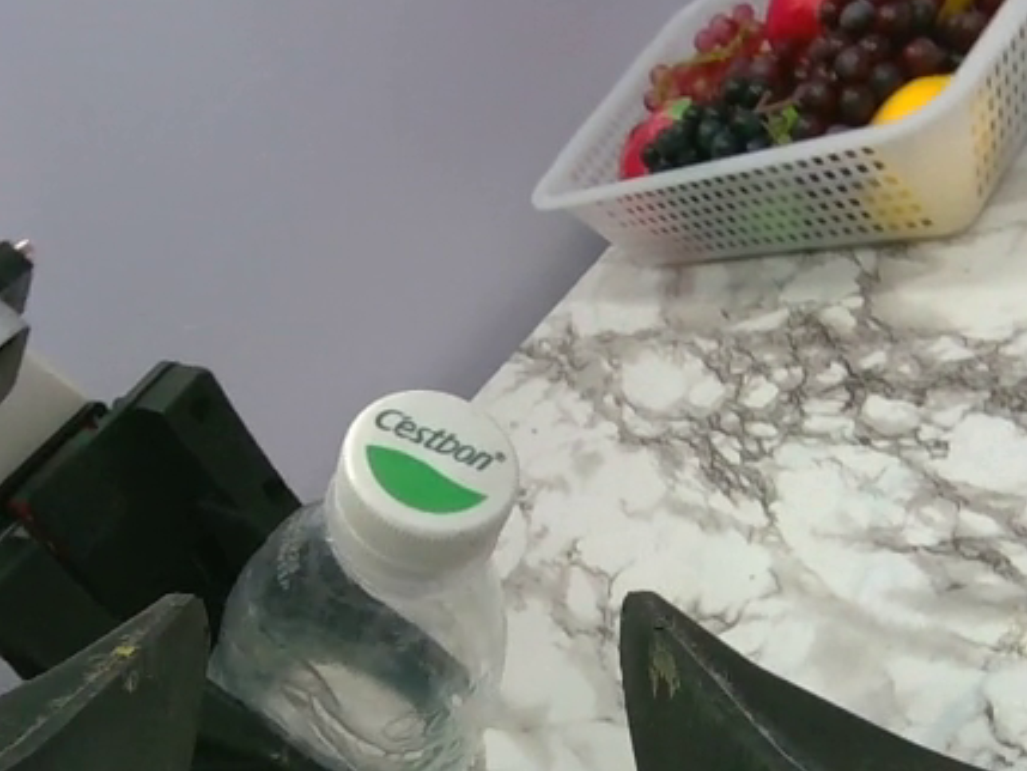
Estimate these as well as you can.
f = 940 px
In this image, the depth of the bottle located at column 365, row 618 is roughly 19.9 cm.
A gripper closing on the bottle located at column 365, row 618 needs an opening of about 5.9 cm.
